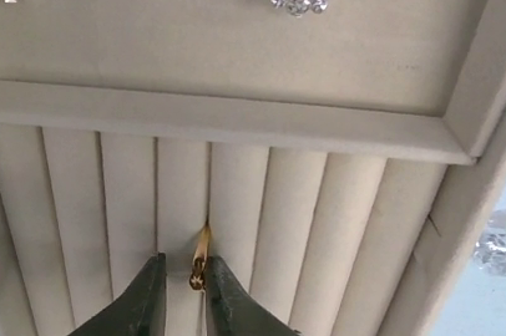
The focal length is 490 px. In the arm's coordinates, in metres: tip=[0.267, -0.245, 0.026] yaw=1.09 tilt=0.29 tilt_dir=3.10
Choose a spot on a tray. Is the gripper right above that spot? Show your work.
Tray: pixel (475, 202)
Going straight down, the gripper lands at: (185, 257)
Offset right in the image ≈ 0.072 m
Offset up in the image ≈ 0.034 m
Image right, in the arm's axes = (cos(yaw), sin(yaw)) = (cos(1.09), sin(1.09)) = (0.462, 0.887)
Image up, in the arm's axes = (-sin(yaw), cos(yaw)) = (-0.887, 0.462)
Move = offset right × image right + offset up × image up = 0.072 × (0.462, 0.887) + 0.034 × (-0.887, 0.462) = (0.003, 0.080) m
Goal = tip + move = (0.267, -0.245) + (0.003, 0.080) = (0.270, -0.165) m
Length of the move = √(0.003² + 0.080²) = 0.080 m
Lined up (within 0.02 m)? 0.080 ≥ 0.02, so no
